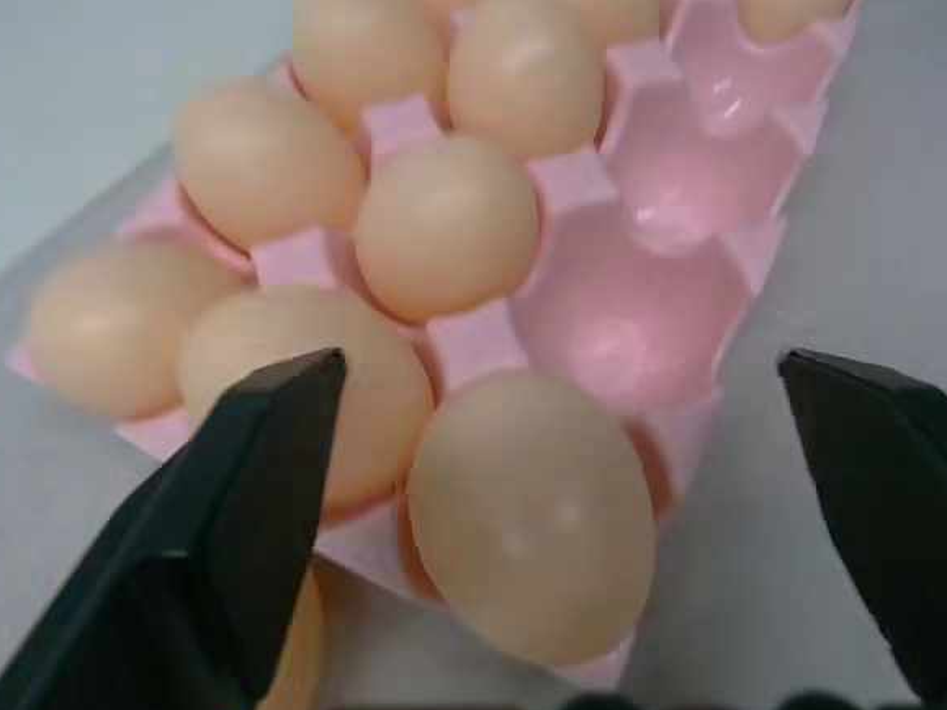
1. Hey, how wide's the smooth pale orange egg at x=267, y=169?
The smooth pale orange egg at x=267, y=169: about 3.7 centimeters.
